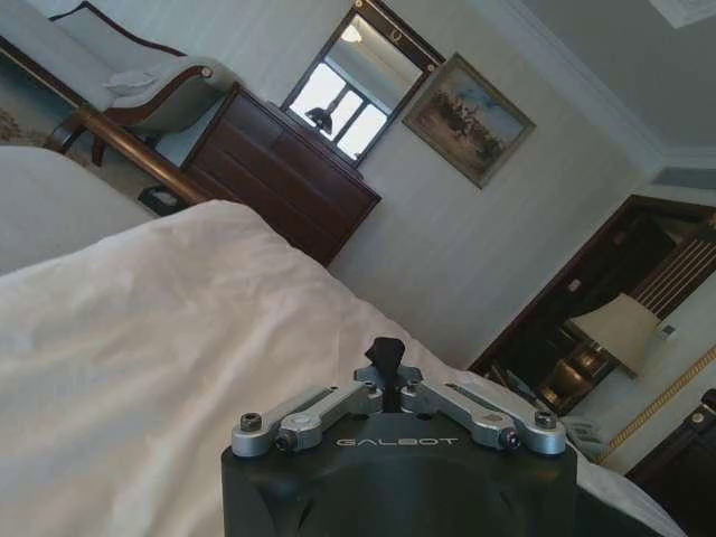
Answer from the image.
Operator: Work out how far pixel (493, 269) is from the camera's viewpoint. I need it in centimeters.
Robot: about 351.5 cm
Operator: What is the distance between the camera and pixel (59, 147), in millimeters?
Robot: about 1328 mm
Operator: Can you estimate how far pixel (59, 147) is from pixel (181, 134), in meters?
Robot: about 1.711 m
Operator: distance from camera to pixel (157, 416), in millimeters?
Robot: about 491 mm
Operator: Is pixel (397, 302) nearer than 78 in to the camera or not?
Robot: no
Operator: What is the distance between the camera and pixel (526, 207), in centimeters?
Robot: about 338.5 cm
